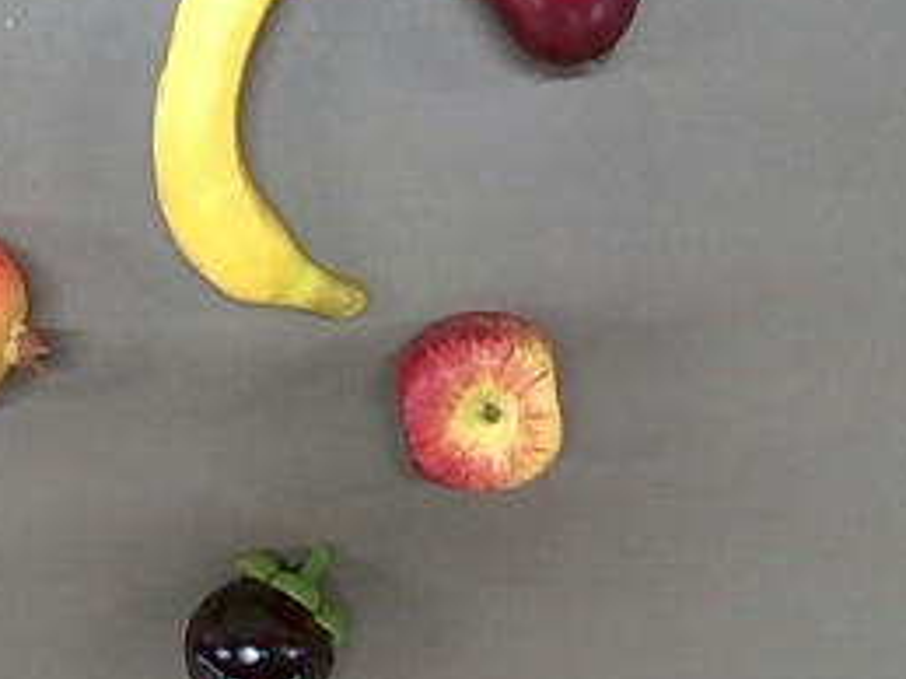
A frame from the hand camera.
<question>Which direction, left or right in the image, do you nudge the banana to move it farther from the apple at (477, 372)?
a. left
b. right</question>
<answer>a. left</answer>
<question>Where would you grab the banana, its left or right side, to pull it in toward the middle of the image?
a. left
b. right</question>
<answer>b. right</answer>
